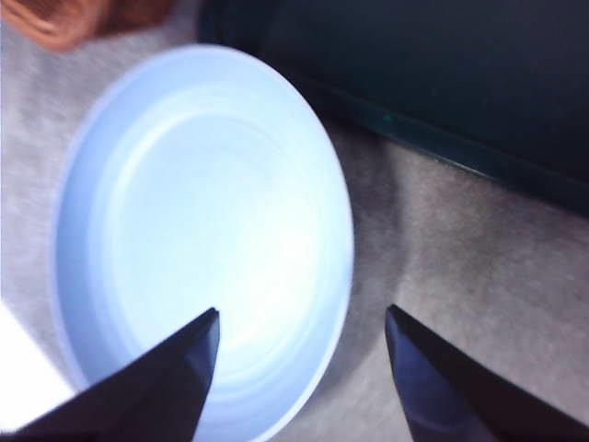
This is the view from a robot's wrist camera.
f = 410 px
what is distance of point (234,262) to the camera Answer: 21.3 centimeters.
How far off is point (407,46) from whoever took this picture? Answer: 17.6 centimeters.
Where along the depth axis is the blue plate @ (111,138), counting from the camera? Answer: 23.6 centimeters.
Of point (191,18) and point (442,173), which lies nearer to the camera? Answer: Point (442,173).
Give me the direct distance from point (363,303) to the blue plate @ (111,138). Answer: 16.7 centimeters.
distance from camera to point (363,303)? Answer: 18.0 centimeters.
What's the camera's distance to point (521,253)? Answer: 15.2 centimeters.
